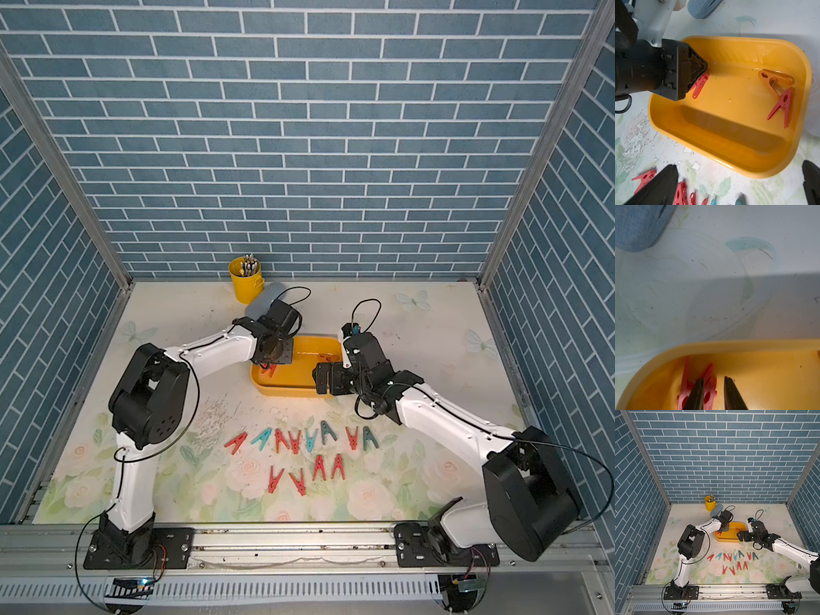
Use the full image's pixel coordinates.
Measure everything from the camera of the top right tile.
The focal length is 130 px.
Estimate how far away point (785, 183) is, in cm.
18.7
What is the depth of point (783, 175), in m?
0.191
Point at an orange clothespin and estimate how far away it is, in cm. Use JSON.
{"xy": [769, 78], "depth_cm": 22.3}
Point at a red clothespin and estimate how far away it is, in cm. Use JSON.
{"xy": [698, 87], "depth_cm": 27.5}
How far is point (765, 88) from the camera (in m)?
0.233
